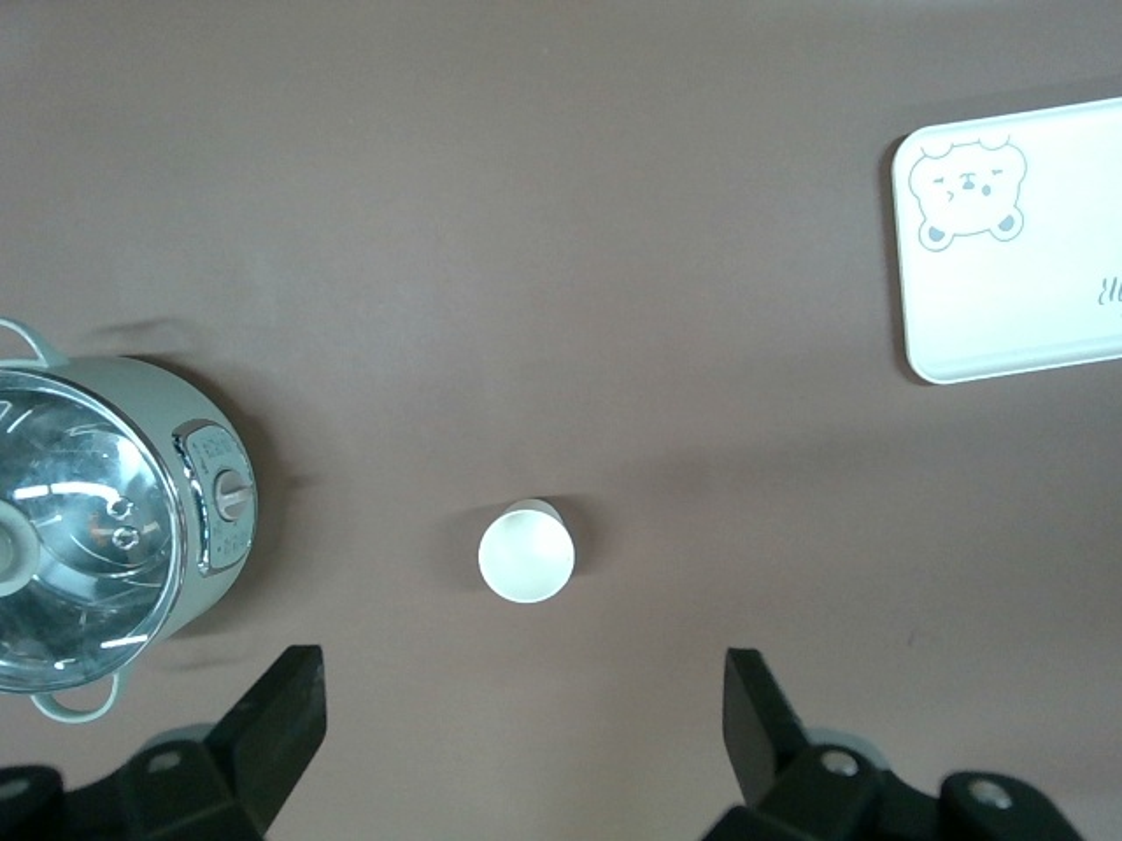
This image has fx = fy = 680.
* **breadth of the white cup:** 0.078 m
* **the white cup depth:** 0.543 m
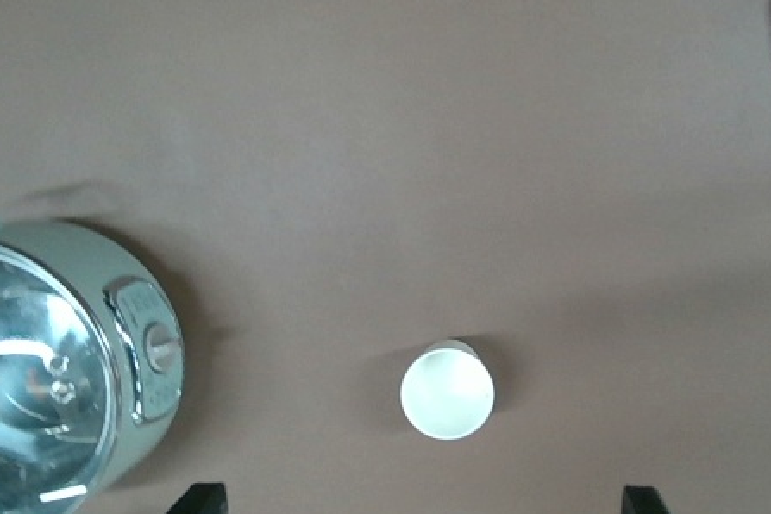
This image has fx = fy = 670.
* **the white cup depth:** 0.552 m
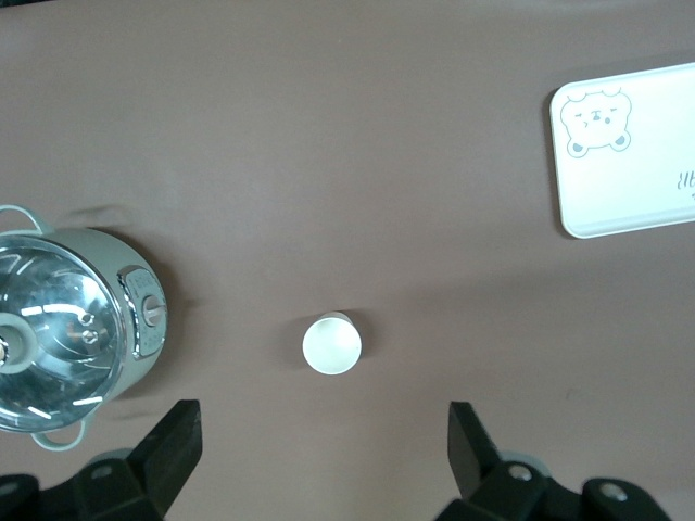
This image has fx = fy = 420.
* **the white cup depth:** 0.553 m
